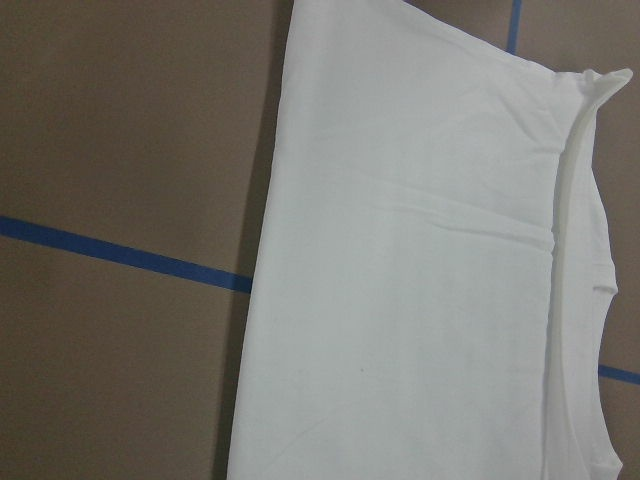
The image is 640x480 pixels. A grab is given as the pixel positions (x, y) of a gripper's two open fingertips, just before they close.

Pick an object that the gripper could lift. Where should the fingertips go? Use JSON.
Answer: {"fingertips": [[582, 74], [613, 102]]}

